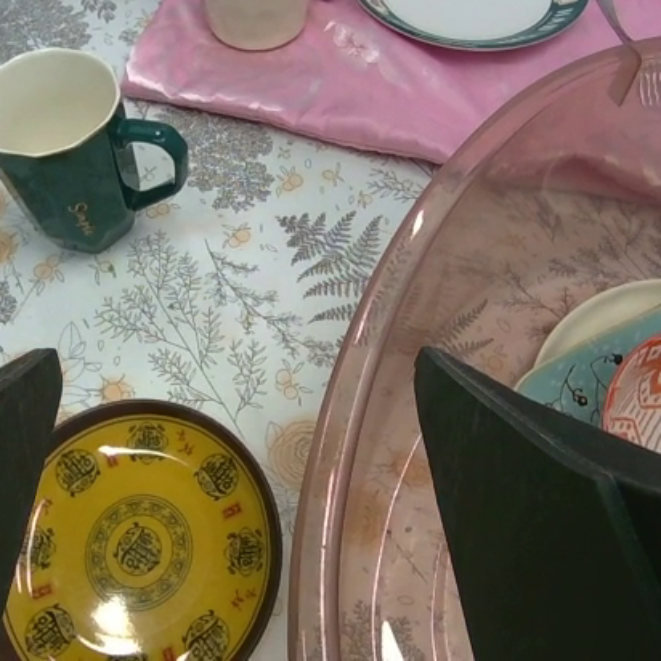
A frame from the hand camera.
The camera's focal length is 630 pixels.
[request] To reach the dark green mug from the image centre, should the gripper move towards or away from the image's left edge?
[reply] towards
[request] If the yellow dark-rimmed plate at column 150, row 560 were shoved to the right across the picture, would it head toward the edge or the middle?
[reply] the middle
